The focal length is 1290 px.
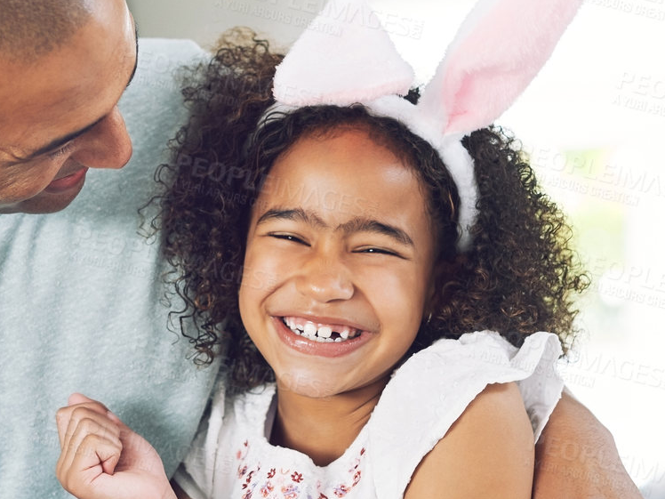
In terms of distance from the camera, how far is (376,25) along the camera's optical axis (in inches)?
46.4

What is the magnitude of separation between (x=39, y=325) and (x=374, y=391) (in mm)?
320

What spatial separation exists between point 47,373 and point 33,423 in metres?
0.05

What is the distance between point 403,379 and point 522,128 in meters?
4.50

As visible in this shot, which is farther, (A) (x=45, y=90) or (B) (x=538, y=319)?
(B) (x=538, y=319)

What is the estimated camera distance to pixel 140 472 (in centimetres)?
108

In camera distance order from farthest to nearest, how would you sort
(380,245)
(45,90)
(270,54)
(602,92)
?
(602,92) → (270,54) → (380,245) → (45,90)

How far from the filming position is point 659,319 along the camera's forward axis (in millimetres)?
5667

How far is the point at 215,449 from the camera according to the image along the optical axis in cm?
125

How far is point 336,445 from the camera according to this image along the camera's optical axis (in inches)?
47.9

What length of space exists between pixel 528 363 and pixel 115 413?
0.38m

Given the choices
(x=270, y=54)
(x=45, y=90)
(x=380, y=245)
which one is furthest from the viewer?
(x=270, y=54)

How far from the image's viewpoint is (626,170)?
225 inches

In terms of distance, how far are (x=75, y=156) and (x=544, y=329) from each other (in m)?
0.50

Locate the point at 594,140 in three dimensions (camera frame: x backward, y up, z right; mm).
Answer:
(-5628, 456, 1093)

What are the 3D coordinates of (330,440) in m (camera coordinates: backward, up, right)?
(-1.22, -0.18, 0.00)

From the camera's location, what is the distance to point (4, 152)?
0.99 metres

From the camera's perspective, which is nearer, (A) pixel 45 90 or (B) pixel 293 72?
(A) pixel 45 90

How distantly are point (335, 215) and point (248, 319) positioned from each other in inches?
4.9

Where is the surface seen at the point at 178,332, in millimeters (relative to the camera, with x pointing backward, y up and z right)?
(-1236, -80, -148)

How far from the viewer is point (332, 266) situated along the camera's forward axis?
1109mm

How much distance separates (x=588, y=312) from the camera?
5.59 m

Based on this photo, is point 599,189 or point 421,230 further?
point 599,189
